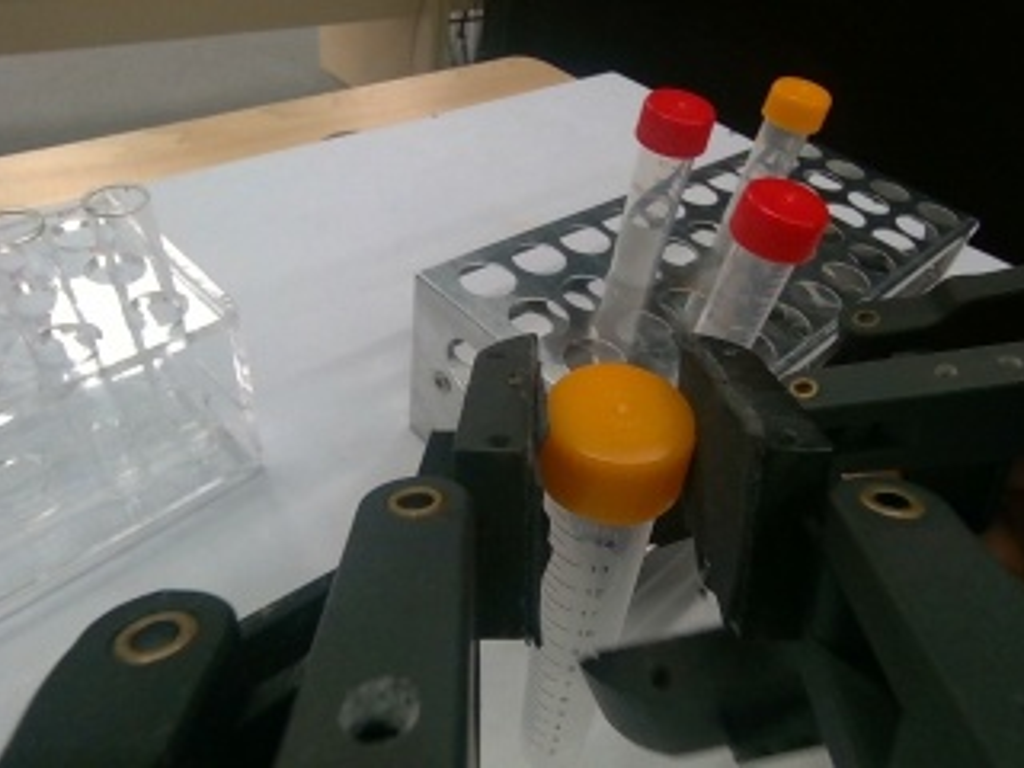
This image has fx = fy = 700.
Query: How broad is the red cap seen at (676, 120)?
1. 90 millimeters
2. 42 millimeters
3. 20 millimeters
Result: 3.
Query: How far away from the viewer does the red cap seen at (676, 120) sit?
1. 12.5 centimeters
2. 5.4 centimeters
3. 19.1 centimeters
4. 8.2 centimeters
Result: 3.
